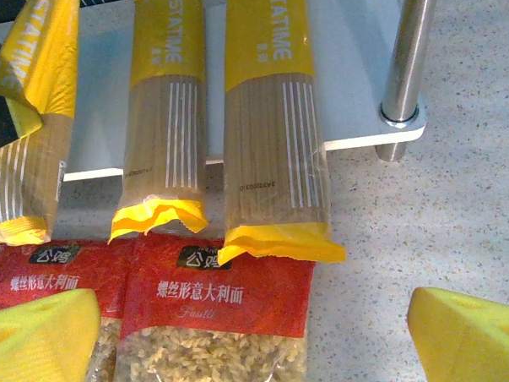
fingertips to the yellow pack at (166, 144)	21 centimetres
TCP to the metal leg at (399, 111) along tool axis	18 centimetres
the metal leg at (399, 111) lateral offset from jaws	Right: 11 centimetres
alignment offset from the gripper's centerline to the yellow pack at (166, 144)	Left: 7 centimetres; down: 2 centimetres
